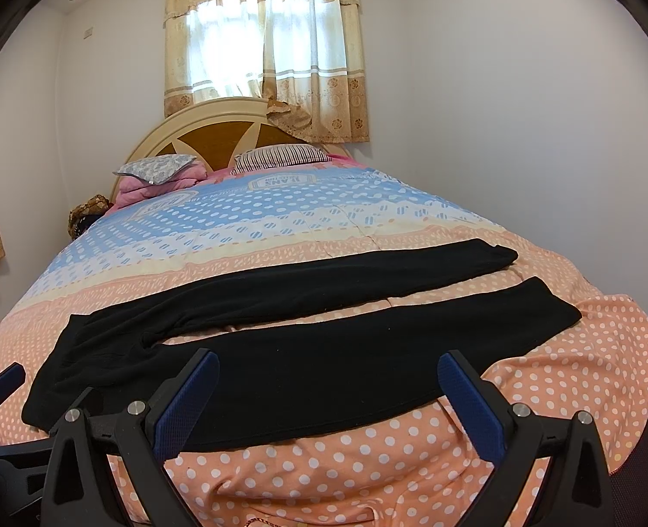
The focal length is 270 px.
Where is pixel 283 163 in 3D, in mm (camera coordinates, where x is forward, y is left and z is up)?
(1562, 251, 623)

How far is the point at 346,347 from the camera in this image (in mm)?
281

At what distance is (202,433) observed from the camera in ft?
0.656

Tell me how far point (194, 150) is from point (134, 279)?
59.24 inches

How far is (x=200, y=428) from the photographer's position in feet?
0.667

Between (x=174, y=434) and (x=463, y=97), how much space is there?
185.3 cm

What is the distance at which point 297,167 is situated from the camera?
1509 millimetres

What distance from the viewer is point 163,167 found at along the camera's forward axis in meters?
1.245

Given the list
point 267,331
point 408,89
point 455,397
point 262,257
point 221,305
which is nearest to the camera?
point 455,397

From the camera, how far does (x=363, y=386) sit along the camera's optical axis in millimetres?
245

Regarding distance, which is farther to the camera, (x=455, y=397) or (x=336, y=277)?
(x=336, y=277)

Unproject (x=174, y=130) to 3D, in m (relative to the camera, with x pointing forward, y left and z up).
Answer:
(1.519, 1.071, 0.958)

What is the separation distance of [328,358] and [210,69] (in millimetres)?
2063

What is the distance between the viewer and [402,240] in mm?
564

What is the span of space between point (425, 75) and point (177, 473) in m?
2.253

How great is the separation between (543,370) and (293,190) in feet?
3.085

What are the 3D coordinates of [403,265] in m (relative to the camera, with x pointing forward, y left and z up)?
(0.414, -0.127, -0.003)

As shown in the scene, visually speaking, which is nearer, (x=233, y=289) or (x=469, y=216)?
(x=233, y=289)

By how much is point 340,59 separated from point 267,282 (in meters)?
1.961

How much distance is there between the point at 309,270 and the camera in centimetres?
40.5

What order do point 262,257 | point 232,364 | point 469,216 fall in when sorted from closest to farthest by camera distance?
point 232,364 < point 262,257 < point 469,216

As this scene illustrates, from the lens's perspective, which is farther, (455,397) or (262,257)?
(262,257)

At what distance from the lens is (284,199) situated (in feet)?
2.883
